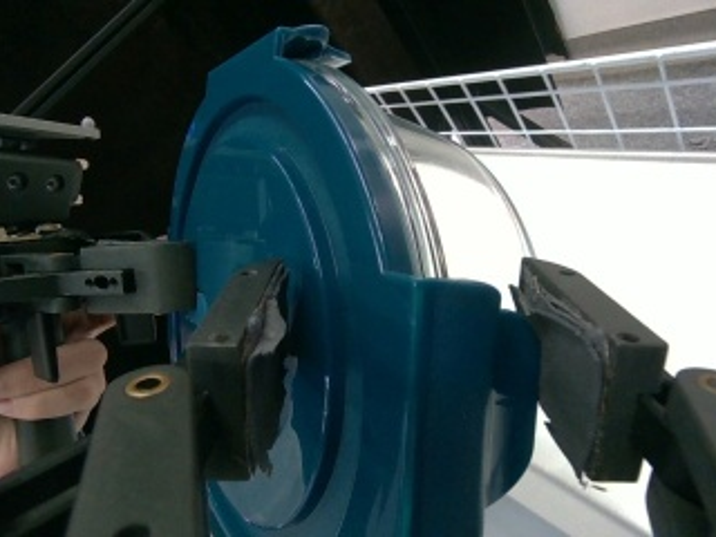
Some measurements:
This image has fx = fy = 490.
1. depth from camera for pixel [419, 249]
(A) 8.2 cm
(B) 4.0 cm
A
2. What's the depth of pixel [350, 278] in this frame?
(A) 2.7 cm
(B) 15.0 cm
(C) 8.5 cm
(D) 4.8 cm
C
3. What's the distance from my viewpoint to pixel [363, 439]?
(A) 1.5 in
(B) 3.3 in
B
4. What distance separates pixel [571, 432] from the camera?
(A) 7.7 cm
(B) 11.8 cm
A
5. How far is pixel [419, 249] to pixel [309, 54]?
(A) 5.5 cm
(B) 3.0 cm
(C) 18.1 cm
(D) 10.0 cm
A
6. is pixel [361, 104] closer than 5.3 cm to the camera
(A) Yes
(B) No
B
